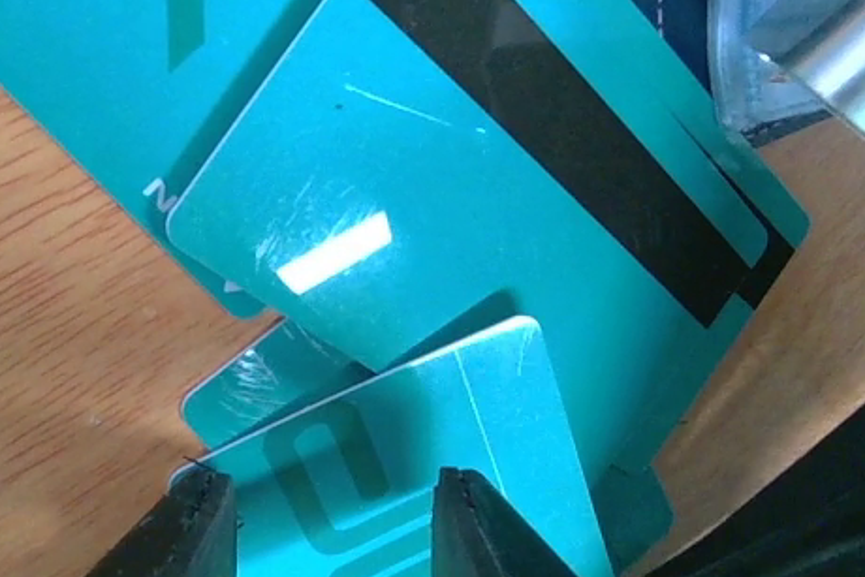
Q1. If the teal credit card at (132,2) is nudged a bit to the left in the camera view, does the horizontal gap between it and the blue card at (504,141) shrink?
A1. no

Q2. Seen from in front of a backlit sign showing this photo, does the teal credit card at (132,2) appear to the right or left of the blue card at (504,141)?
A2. left

